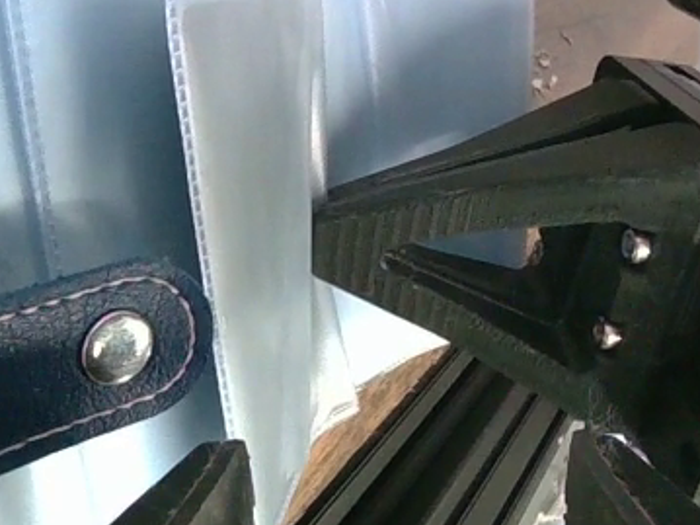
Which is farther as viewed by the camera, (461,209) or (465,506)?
(465,506)

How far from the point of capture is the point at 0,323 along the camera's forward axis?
0.09 m

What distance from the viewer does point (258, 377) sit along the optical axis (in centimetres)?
12.9

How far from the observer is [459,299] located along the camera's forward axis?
0.16 meters

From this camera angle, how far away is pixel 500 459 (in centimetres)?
28.6

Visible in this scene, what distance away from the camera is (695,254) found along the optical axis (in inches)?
5.43

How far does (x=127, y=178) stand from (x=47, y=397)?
0.109ft

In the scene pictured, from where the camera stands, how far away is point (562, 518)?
340 mm

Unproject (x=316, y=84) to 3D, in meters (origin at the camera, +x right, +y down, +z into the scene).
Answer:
(-0.006, -0.033, 0.142)

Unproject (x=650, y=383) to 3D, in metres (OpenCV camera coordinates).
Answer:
(0.061, 0.025, 0.154)

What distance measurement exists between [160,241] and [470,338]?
70 mm

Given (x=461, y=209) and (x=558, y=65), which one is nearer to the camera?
(x=461, y=209)

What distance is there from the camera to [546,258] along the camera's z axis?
0.584ft

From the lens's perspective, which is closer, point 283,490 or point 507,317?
point 283,490

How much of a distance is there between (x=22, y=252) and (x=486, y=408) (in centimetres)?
20.5

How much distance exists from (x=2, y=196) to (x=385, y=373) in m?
0.12

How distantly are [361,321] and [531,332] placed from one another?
1.51 inches

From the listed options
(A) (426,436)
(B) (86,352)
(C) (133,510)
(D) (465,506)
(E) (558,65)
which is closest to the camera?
(C) (133,510)

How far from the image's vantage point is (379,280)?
15.4cm

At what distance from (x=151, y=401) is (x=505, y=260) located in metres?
0.10

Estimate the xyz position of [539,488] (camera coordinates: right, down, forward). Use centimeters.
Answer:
(7.9, 9.4, 32.0)

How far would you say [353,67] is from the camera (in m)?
0.16

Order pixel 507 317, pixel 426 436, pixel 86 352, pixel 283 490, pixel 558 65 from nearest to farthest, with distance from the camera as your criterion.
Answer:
pixel 86 352 → pixel 283 490 → pixel 507 317 → pixel 426 436 → pixel 558 65
